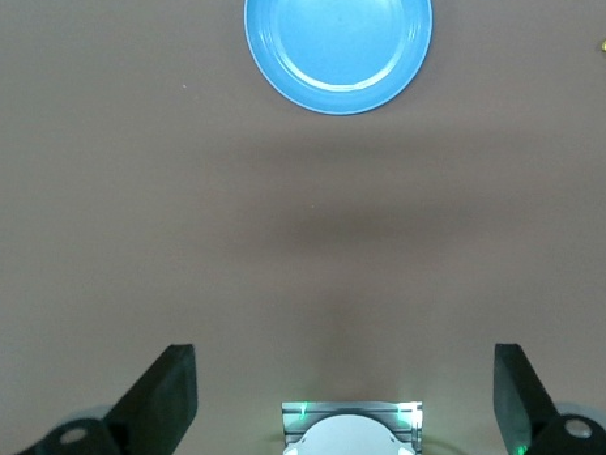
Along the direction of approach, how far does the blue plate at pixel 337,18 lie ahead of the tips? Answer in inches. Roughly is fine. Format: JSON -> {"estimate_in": 16}
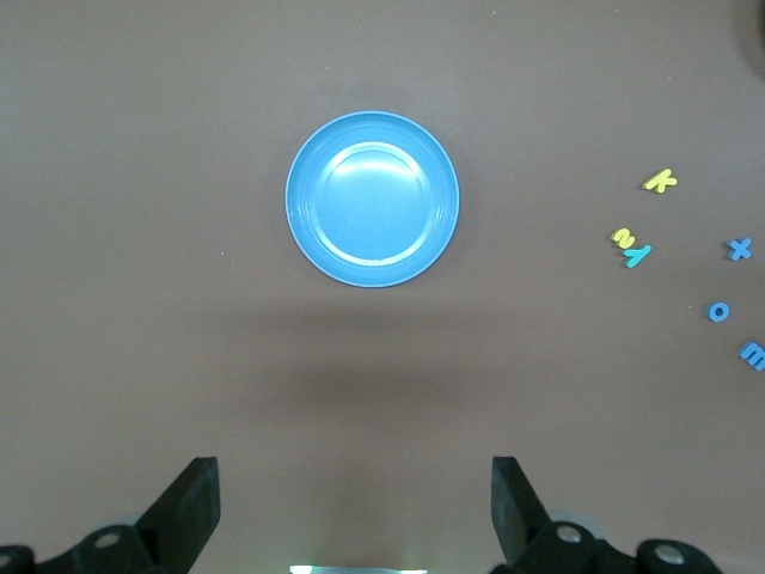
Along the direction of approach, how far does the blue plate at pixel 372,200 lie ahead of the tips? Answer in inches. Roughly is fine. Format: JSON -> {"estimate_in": 15}
